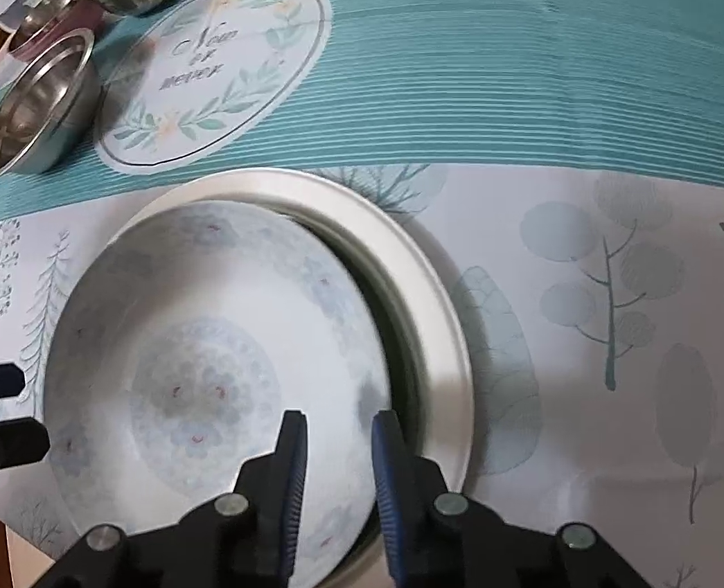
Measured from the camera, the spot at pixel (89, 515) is 0.153 metres away.
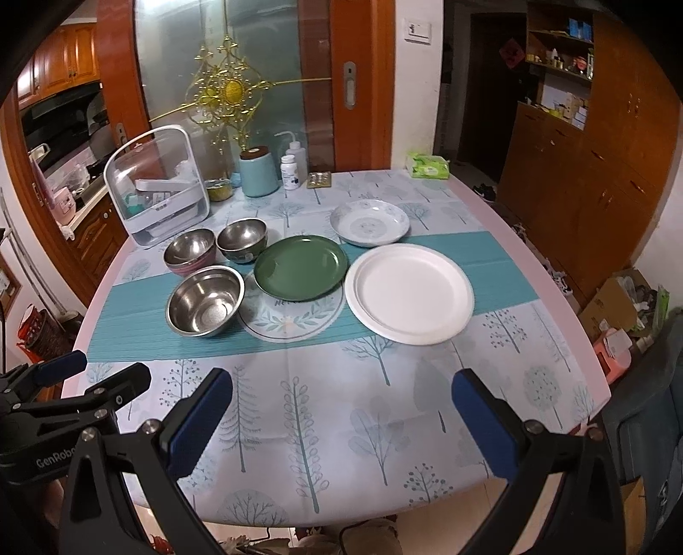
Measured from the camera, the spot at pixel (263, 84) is 0.557 metres away.
